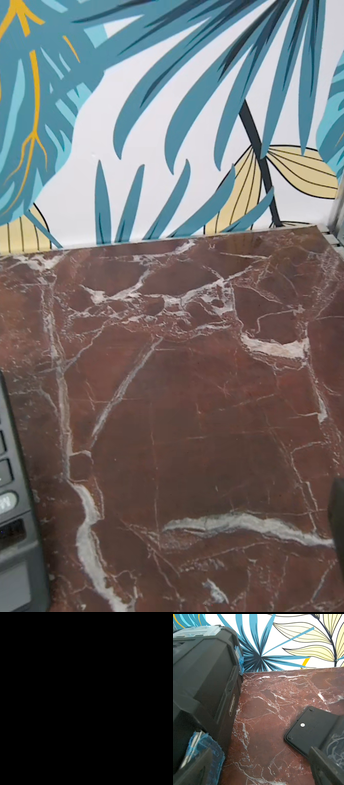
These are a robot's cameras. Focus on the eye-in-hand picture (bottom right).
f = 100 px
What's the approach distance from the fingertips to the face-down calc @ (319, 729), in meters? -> About 0.104 m.
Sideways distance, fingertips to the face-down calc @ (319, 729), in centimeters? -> 13.0 cm right, more or less.
